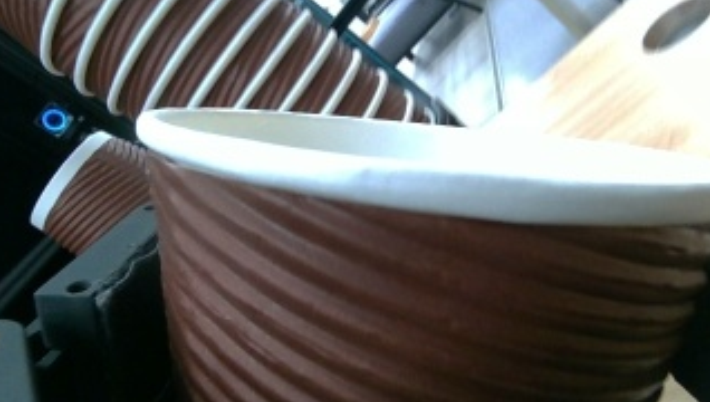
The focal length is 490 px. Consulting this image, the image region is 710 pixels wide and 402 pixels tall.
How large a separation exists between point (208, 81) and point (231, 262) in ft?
0.479

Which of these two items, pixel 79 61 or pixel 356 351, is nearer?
pixel 356 351

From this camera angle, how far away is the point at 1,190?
1.196 metres

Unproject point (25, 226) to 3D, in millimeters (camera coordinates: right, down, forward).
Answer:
(-794, 62, 1185)

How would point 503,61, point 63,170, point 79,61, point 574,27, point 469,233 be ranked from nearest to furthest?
1. point 469,233
2. point 79,61
3. point 63,170
4. point 574,27
5. point 503,61

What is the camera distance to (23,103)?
1348mm

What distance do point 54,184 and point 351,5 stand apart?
103.3 centimetres

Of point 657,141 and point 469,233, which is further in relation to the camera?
point 657,141

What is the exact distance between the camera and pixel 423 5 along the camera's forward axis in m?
3.189

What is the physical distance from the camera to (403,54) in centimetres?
337.5

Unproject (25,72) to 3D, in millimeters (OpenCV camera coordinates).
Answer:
(-920, -359, 1360)

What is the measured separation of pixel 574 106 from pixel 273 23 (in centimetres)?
27.1

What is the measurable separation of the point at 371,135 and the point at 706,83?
23.2 cm

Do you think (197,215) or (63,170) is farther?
(63,170)

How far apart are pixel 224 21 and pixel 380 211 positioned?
163mm

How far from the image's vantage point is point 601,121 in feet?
1.085

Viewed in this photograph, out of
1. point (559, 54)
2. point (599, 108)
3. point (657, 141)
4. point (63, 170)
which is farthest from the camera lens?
point (559, 54)

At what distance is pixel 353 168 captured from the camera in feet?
0.142

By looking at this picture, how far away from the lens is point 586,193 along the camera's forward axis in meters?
0.044

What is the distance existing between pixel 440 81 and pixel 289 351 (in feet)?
10.230

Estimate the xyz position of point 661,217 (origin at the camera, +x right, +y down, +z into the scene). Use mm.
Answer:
(31, 2, 48)

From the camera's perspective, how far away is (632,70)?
333 millimetres

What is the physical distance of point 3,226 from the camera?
3.793ft
